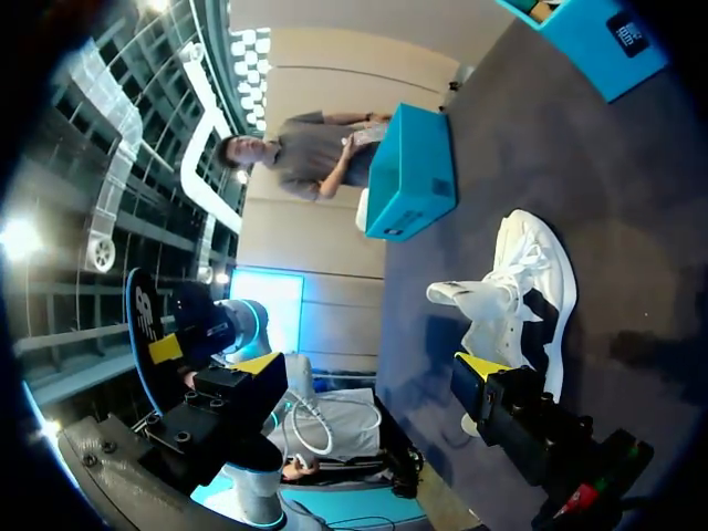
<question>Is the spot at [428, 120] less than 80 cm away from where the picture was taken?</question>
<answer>yes</answer>
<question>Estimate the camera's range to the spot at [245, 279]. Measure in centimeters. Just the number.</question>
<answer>176.9</answer>
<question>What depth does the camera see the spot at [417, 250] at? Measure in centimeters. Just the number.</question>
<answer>70.6</answer>
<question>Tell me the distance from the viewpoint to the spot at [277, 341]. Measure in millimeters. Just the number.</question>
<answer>1778</answer>
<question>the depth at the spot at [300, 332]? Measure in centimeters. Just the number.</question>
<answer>197.3</answer>
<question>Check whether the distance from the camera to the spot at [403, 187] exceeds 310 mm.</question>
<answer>yes</answer>
